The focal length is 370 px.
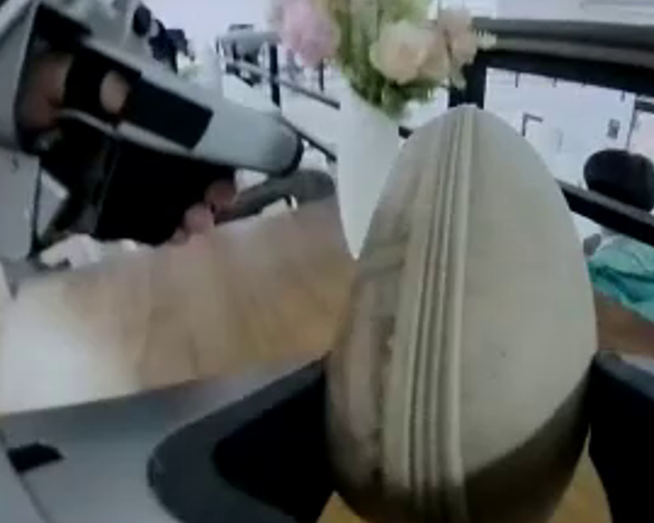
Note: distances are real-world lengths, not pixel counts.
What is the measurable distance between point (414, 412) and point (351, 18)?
267 mm

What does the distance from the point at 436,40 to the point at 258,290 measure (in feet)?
1.034

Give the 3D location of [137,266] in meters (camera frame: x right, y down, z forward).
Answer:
(-0.241, 0.012, 0.491)

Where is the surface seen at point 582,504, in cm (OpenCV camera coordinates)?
(14.4, 16.9, 18.8)

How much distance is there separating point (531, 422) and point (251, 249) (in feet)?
1.484

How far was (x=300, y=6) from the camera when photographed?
0.238 metres

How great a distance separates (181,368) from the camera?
34.6 cm

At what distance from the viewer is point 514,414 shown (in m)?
0.079

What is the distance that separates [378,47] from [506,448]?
270 millimetres

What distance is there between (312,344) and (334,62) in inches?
9.64

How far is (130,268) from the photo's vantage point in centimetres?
48.7

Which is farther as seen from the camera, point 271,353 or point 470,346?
point 271,353

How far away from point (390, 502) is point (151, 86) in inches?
6.46

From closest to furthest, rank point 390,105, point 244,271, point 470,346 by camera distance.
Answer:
point 470,346 < point 390,105 < point 244,271

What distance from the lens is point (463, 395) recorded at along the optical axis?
0.080 m

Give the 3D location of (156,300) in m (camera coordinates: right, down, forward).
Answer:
(-0.186, 0.046, 0.429)

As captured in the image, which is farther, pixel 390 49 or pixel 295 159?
pixel 390 49

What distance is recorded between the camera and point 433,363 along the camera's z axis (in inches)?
3.25

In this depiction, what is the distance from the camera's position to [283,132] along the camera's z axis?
16.9cm

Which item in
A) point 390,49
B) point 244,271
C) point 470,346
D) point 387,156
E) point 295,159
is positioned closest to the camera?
point 470,346

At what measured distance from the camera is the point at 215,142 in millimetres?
160

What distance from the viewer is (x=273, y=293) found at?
1.404 ft

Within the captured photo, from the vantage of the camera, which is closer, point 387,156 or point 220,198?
point 220,198
